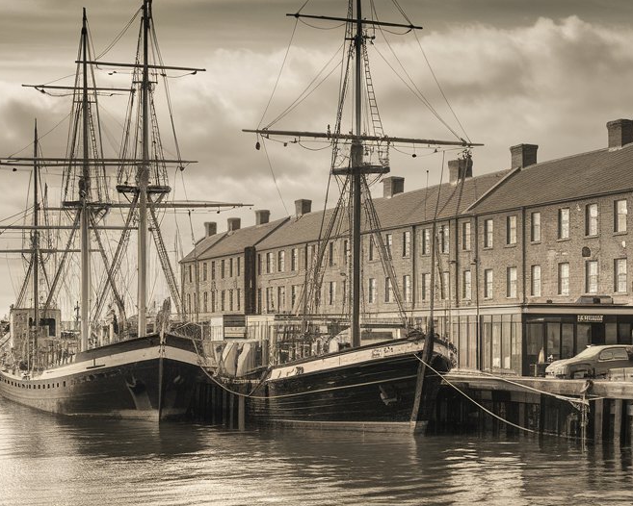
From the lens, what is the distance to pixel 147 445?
34065mm

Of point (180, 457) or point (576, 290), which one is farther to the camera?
point (576, 290)

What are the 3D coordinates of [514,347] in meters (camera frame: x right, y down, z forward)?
(8.35, 3.99, 48.30)

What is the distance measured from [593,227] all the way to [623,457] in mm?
25939

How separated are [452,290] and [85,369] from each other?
26.0 m

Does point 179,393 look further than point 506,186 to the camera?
No

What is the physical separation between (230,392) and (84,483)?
687 inches

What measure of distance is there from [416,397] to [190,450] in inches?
305

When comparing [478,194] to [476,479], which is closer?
[476,479]

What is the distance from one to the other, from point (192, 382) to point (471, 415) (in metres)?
10.7

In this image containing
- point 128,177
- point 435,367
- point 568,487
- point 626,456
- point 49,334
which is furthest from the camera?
point 49,334

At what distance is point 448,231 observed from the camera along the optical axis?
65.4 metres

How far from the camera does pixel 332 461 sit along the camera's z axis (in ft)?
94.6

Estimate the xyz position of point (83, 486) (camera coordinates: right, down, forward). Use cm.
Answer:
(-497, 498, 2450)

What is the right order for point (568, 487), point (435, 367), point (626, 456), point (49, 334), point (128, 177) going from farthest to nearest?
point (49, 334)
point (128, 177)
point (435, 367)
point (626, 456)
point (568, 487)

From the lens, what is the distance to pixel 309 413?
126 ft

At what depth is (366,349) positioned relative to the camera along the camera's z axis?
119 ft

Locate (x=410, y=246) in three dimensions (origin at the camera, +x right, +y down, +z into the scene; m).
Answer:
(5.73, -0.38, 69.64)

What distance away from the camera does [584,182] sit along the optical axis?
55972 millimetres

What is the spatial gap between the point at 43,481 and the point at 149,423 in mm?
16283

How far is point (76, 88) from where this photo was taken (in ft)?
166

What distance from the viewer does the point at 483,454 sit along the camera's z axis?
30.8 m

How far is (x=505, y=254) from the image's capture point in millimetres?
60398
